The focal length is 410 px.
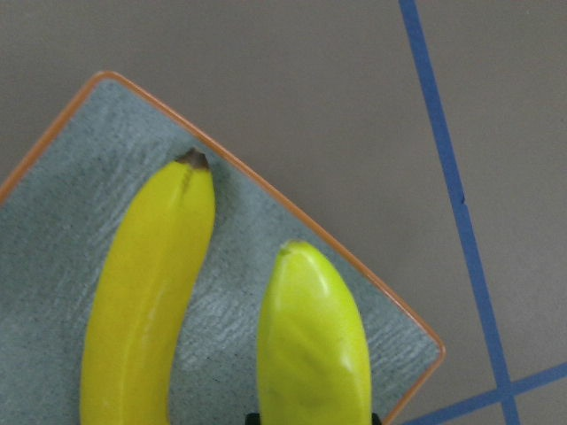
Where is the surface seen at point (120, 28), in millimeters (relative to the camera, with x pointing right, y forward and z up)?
(-96, 241, 109)

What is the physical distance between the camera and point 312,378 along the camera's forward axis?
0.548 feet

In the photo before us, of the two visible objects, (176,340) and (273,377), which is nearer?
(273,377)

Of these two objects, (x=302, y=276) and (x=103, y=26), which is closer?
(x=302, y=276)

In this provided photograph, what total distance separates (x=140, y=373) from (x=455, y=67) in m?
0.25

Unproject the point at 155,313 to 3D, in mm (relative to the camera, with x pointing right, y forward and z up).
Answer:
(-60, 193, -47)

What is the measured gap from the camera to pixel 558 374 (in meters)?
0.27

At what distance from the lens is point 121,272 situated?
0.634ft

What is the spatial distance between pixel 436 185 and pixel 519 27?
112mm

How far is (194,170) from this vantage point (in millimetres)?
202

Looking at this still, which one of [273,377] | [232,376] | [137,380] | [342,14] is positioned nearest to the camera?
[273,377]

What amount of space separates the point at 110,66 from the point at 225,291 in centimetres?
14.7

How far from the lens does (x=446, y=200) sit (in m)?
0.26

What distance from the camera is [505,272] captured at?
0.864ft

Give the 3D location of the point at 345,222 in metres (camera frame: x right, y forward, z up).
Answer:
(0.039, 0.255, -0.005)

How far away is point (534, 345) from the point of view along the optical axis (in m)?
0.27

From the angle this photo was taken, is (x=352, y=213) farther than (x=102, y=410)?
Yes

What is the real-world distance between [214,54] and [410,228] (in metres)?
0.16

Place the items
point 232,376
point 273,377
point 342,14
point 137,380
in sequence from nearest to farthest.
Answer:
point 273,377 < point 137,380 < point 232,376 < point 342,14

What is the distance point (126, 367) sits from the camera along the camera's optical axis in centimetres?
18.9

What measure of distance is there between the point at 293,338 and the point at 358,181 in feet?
0.39

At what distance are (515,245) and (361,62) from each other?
0.15 metres

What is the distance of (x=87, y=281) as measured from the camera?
0.23 meters
